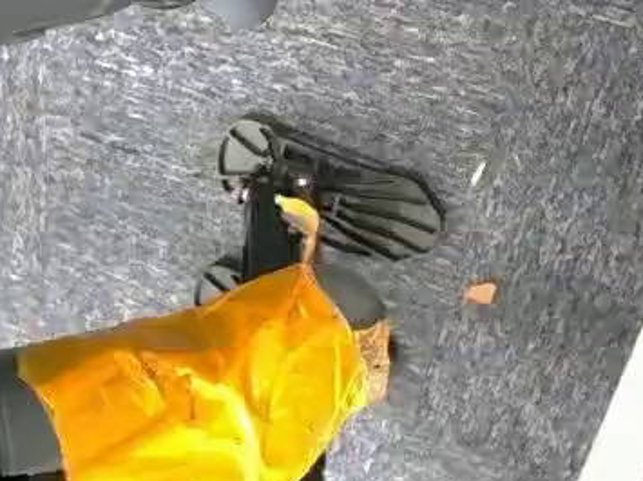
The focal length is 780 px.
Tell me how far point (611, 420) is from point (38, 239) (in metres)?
0.691

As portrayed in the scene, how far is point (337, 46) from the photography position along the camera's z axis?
713mm

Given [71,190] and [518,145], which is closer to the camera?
[518,145]

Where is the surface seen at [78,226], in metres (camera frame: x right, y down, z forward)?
(-0.287, -0.018, 0.943)

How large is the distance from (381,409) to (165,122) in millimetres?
400

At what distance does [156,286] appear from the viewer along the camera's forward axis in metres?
0.941

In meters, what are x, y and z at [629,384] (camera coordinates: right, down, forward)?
(0.293, 0.136, 0.731)

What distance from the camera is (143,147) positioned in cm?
85.3

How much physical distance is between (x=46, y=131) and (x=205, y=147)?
0.676 feet

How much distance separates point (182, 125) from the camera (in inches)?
32.28

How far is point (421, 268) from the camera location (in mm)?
790

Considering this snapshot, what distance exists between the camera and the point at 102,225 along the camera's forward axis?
3.041 feet

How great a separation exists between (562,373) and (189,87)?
479mm

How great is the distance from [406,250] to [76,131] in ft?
1.295

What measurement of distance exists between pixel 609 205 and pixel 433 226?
0.548ft

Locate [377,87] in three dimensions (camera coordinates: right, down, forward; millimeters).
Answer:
(53, -144, 717)

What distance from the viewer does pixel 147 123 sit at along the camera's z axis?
0.835m

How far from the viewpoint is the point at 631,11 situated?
0.601 meters

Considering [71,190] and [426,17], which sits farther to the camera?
[71,190]

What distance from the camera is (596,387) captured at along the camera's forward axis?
77.8 centimetres
